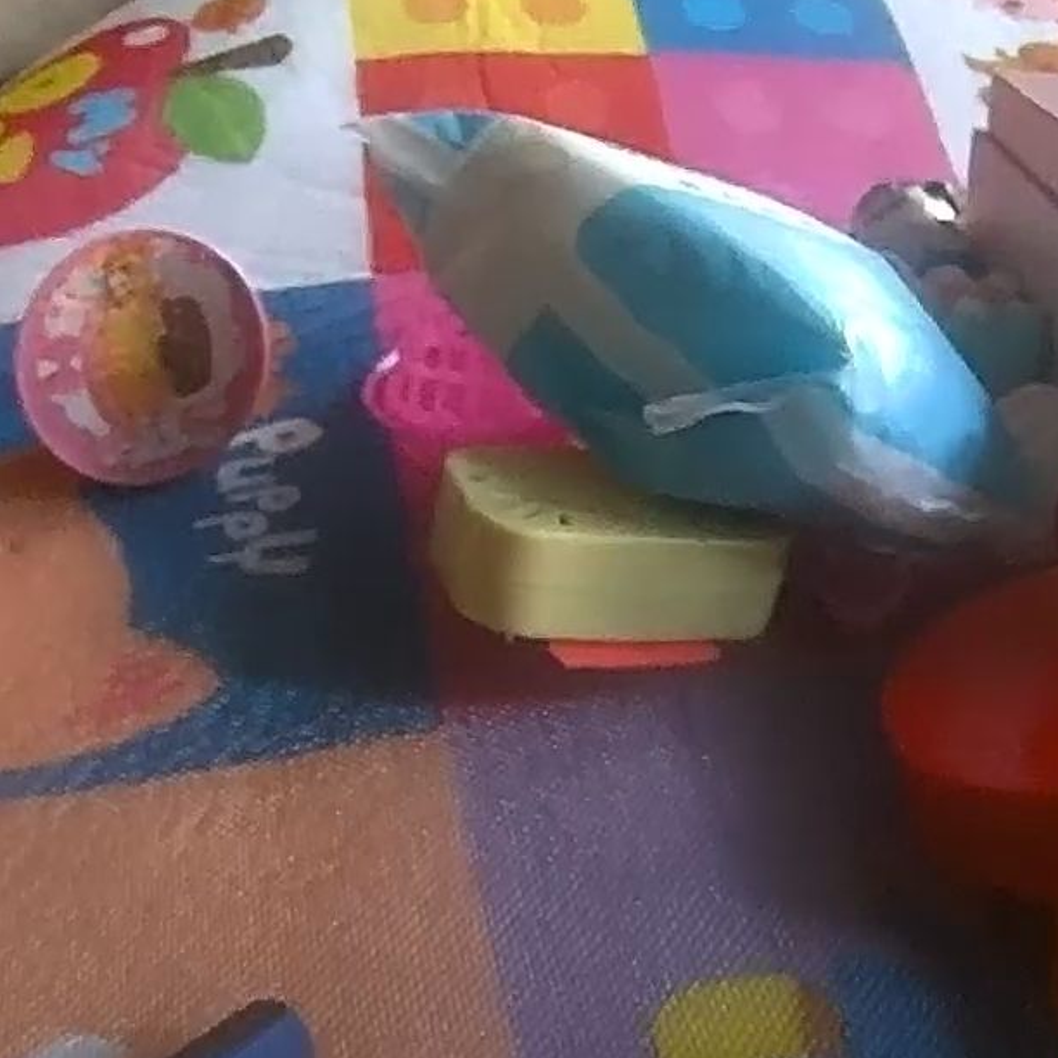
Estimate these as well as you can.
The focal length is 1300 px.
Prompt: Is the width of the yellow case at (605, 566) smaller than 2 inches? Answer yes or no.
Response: yes

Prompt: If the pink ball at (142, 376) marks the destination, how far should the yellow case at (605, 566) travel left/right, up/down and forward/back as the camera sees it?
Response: 4.1 inches to the left, then 1.9 inches up, then 2.2 inches forward

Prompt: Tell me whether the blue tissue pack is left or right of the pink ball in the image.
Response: right

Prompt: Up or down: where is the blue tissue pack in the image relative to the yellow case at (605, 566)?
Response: up

